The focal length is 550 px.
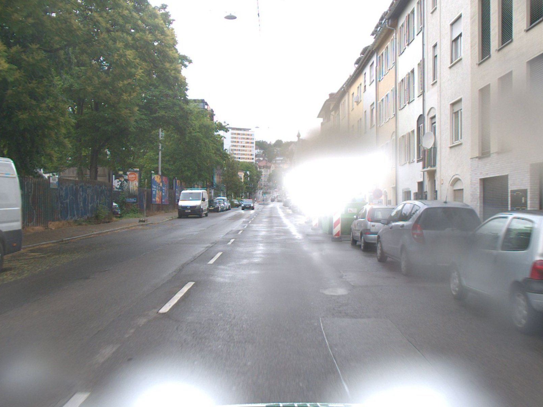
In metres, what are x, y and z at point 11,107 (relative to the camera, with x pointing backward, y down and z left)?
(-19.32, -3.21, 9.11)

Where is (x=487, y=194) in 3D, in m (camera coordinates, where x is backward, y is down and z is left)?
(-19.44, -0.32, -7.73)

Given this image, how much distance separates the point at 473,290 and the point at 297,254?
727 centimetres

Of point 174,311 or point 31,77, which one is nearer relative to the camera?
point 174,311

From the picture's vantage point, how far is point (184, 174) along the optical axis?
64.7 metres

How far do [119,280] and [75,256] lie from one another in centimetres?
511

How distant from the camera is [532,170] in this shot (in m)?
15.8

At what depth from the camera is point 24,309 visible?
8024 millimetres

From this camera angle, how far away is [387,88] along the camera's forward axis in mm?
37520

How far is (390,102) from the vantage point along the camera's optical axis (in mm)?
36425

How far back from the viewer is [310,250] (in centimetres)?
1720

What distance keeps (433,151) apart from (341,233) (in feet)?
28.9

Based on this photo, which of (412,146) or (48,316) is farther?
(412,146)

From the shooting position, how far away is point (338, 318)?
7381mm

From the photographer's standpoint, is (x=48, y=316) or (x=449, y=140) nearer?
(x=48, y=316)

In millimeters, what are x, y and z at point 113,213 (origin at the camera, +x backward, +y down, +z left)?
(-35203, 582, 10079)

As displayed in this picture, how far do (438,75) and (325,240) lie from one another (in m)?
9.71

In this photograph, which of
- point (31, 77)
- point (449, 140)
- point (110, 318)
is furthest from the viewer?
point (449, 140)

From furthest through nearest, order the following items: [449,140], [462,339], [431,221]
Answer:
[449,140], [431,221], [462,339]

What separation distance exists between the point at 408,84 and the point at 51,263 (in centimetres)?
2373

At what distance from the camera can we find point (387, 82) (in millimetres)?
37508

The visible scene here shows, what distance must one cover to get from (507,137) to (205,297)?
13126mm

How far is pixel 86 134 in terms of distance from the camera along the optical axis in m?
31.5
